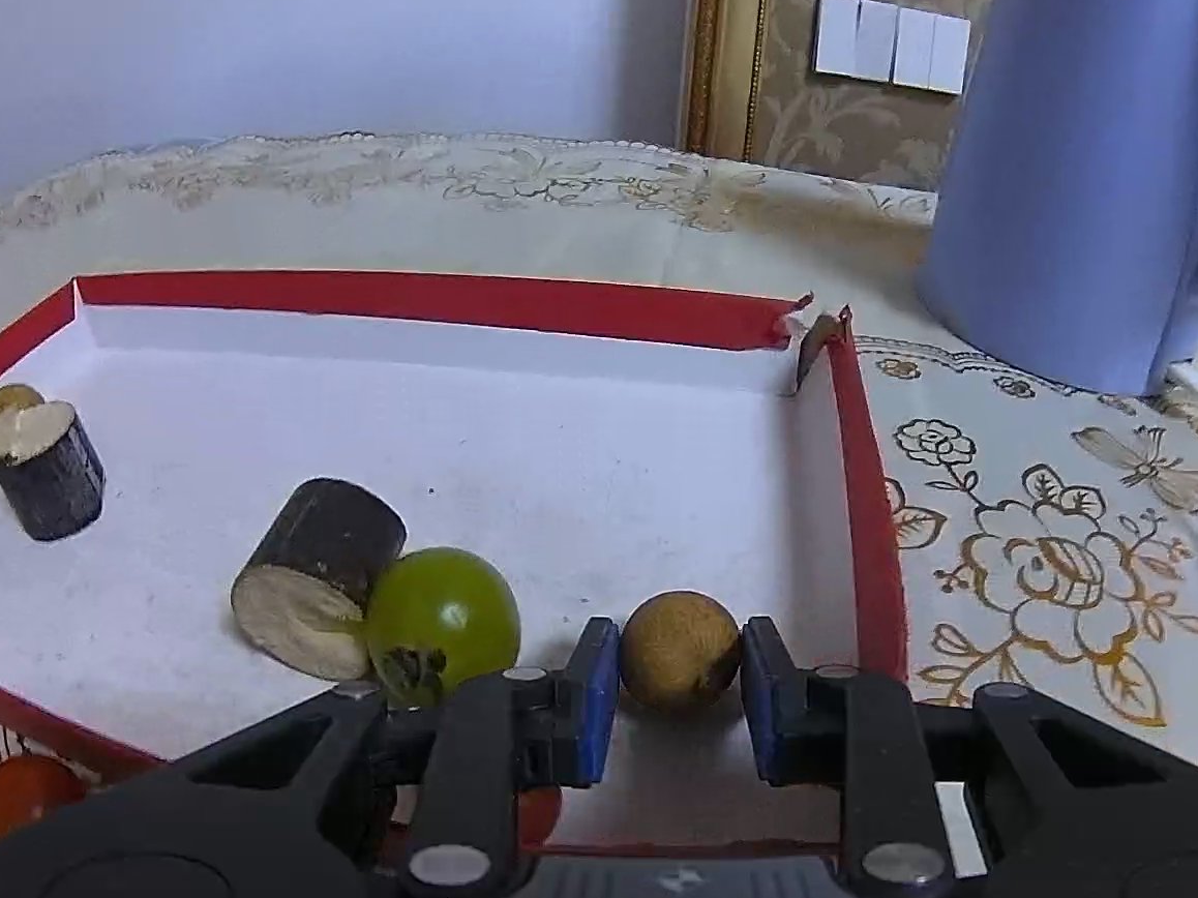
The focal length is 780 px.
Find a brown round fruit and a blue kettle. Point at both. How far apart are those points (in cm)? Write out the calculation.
Brown round fruit: at (680, 649), depth ≈ 13.0 cm
Blue kettle: at (1117, 126), depth ≈ 24.8 cm
Offset across the image ≈ 23.5 cm
Depth offset = 24.8 - 13.0 = 11.8 cm
Total distance = √(offset across the image² + depth offset²) = √(23.5² + 11.8²) = 26.3 cm
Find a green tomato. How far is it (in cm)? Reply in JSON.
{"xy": [445, 623], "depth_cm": 13.9}
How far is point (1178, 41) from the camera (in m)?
0.222
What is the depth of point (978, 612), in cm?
19.2
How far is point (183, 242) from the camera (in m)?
0.373
